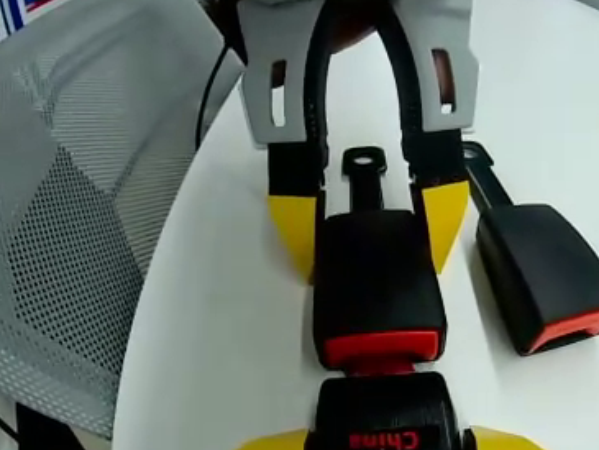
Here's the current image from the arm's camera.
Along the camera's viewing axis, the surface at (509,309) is 130 millimetres out.
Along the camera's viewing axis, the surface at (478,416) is 113 millimetres out.
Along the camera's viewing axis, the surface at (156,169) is 317 millimetres out.
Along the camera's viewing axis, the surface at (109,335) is 190 millimetres out.
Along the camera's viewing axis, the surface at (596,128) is 237 millimetres out.
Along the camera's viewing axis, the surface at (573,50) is 381 millimetres out.
